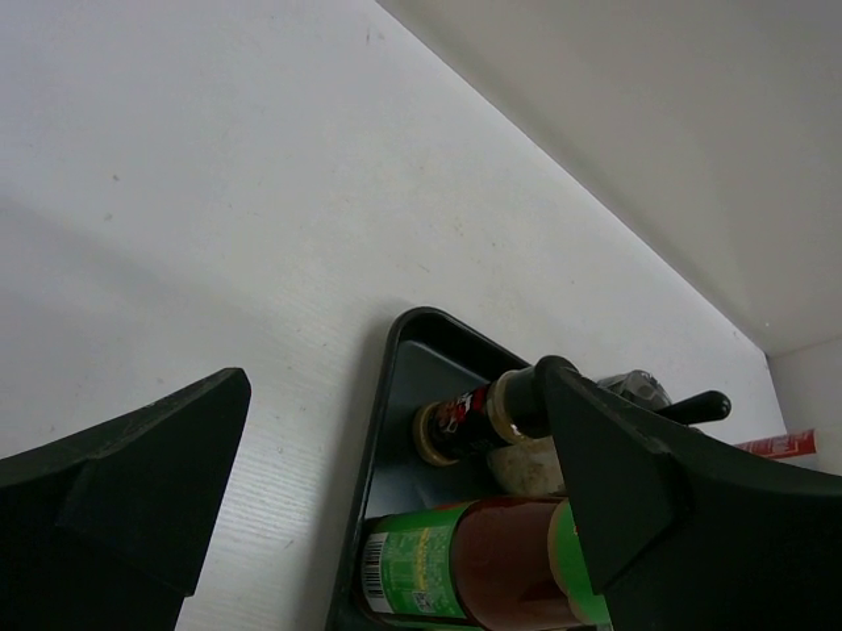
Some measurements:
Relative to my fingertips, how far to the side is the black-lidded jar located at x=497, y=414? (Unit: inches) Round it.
2 inches right.
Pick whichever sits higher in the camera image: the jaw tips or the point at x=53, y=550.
The jaw tips.
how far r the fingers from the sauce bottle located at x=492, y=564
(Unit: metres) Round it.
0.09 metres.
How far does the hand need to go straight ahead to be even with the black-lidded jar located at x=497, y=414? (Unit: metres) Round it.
0.05 metres.
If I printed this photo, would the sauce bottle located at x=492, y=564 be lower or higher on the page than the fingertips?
Lower.
